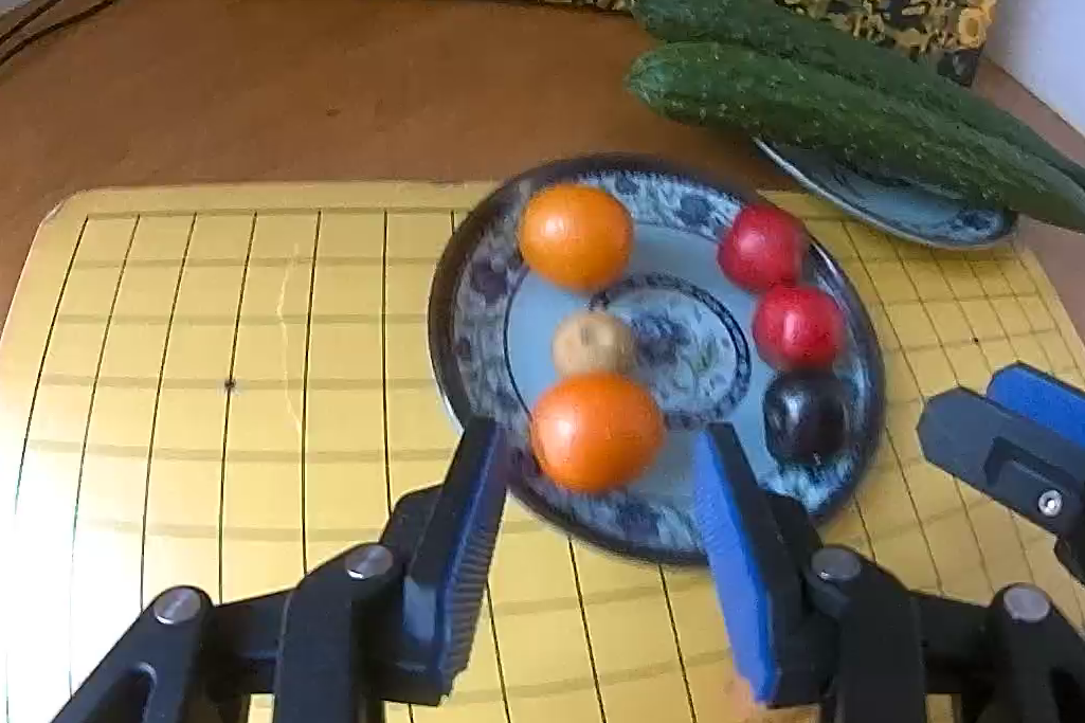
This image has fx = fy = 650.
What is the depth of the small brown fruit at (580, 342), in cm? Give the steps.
Physical span ≈ 2.2 cm
Edge pixels: (552, 345), (632, 339)
Apparent span = √((632 − 552)² + (345 − 339)²) = 80 px
Depth = focal length × physical span ÷ apparent span = 650 × 2.2 ÷ 80 = 17.9 cm
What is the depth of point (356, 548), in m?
0.080
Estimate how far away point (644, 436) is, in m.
0.157
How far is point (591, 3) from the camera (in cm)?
33.2
